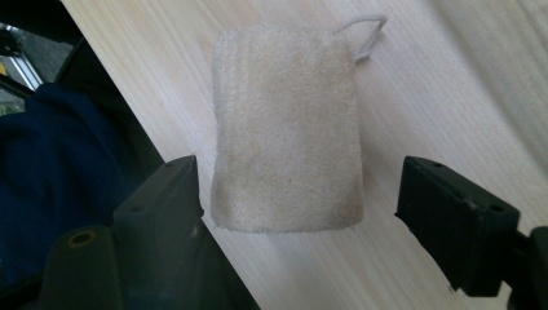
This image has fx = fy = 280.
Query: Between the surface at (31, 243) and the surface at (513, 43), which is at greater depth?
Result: the surface at (31, 243)
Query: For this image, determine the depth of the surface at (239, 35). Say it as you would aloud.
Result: ten centimetres
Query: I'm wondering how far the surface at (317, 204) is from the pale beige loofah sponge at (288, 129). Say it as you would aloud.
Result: three centimetres
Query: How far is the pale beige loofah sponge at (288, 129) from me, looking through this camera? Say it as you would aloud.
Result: ten centimetres
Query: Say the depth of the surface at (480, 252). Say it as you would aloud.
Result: six centimetres
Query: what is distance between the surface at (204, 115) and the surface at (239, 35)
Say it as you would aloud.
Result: eight centimetres
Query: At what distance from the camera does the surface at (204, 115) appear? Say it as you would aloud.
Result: eighteen centimetres
